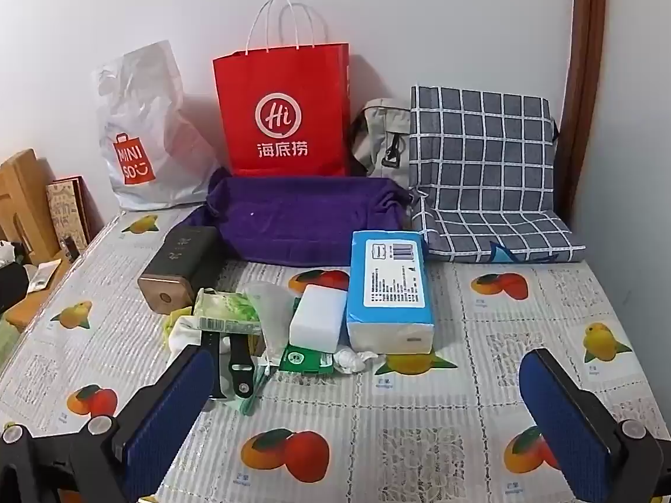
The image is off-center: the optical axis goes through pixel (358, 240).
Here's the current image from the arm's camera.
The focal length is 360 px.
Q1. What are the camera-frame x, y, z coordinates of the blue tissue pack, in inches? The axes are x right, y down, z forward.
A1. (0.9, 2.9, 14.1)

